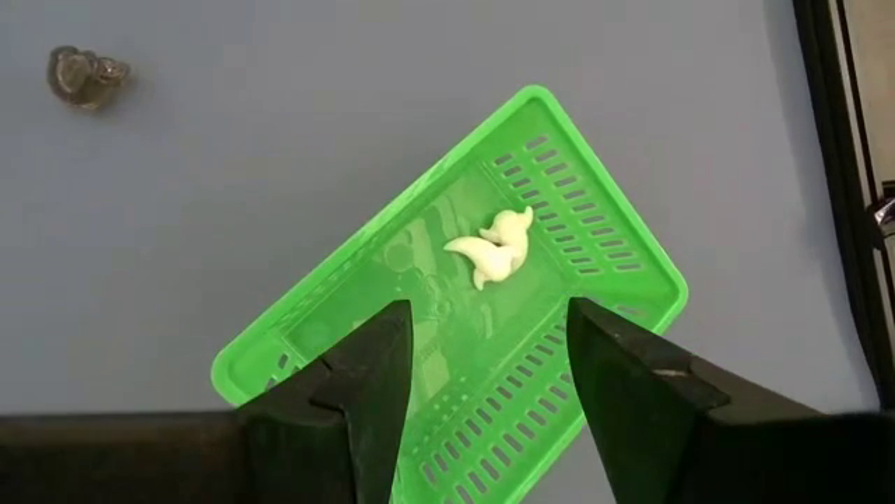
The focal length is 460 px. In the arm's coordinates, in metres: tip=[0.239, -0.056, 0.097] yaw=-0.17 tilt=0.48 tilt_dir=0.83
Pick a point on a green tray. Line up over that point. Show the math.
Green tray: pixel (495, 417)
Going straight down, the gripper lands at: (406, 303)
Gap right in the picture ~ 0.035 m
Gap up in the picture ~ -0.049 m
Picture right, in the arm's axes = (cos(yaw), sin(yaw)) = (cos(-0.17), sin(-0.17)) = (0.986, -0.169)
Picture up, in the arm's axes = (-sin(yaw), cos(yaw)) = (0.169, 0.986)
Move = gap right * picture right + gap up * picture up = 0.035 * (0.986, -0.169) + (-0.049) * (0.169, 0.986) = (0.026, -0.054) m
Target = tip + move = (0.239, -0.056) + (0.026, -0.054) = (0.265, -0.110) m
Length of the move = sqrt(0.026**2 + (-0.054)**2) = 0.060 m
Lined up to begin with (within 0.02 m)? 0.060 >= 0.02, so no
